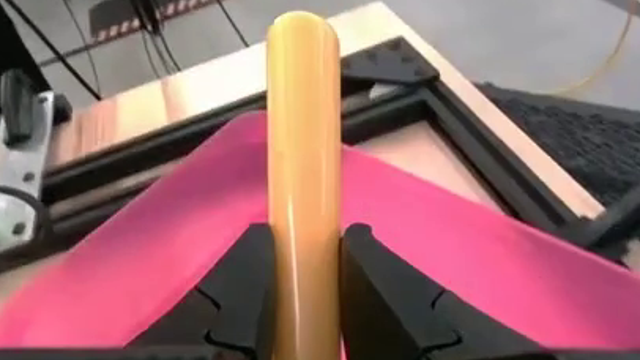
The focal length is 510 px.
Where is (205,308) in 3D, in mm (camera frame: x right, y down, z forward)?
(-16, 17, 68)

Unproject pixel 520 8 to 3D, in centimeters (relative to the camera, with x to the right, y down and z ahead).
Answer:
(73.0, -63.4, 196.2)

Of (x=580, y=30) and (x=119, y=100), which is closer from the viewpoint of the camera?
(x=119, y=100)

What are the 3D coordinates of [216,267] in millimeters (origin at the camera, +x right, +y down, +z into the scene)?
(-17, 14, 82)

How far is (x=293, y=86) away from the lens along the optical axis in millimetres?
118

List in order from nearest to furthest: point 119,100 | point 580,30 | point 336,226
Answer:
1. point 336,226
2. point 119,100
3. point 580,30

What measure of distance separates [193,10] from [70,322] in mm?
2408

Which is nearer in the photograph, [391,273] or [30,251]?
[391,273]

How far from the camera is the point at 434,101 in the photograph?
1.155ft

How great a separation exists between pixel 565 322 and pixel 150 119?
13.15 inches

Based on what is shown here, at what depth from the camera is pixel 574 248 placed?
25.3cm

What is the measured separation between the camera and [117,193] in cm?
34.4

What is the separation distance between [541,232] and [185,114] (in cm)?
28.1

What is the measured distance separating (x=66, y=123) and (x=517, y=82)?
1518 mm

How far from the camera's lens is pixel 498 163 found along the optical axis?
31.0 cm

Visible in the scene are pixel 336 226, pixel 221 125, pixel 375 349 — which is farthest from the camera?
pixel 221 125

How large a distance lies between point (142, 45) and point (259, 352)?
2.347 meters

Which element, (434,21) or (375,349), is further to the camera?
(434,21)

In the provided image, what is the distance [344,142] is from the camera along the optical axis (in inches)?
14.01

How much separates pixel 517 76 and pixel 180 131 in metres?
1.535

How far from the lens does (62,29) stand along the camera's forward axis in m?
2.430

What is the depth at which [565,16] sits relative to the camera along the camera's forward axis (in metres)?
1.882

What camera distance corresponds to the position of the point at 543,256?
0.260 metres
